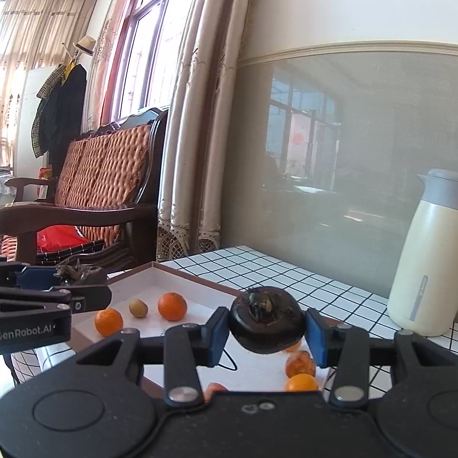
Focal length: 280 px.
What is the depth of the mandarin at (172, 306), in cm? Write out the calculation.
Actual size ≈ 4.1 cm
Endpoints: (172, 292), (172, 321)
Apparent size = 321 − 292 = 29 px
Distance = focal length × actual size / apparent size = 280 × 4.1 / 29 = 39.6 cm
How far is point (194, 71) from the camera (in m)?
0.653
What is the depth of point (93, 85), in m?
1.507
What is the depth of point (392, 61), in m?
0.480
